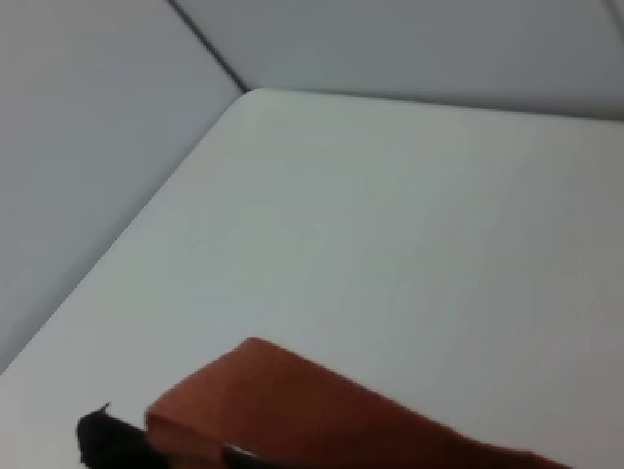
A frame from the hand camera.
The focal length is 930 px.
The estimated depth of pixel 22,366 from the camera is 0.713 metres.
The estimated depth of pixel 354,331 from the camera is 0.520 metres.
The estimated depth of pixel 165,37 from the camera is 0.786 metres.
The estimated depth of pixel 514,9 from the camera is 0.507 metres.
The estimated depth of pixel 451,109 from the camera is 0.608 metres.
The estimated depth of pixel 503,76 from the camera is 0.563 metres.
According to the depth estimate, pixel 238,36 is 0.748 metres from the camera.
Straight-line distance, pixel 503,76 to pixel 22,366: 0.418 metres.
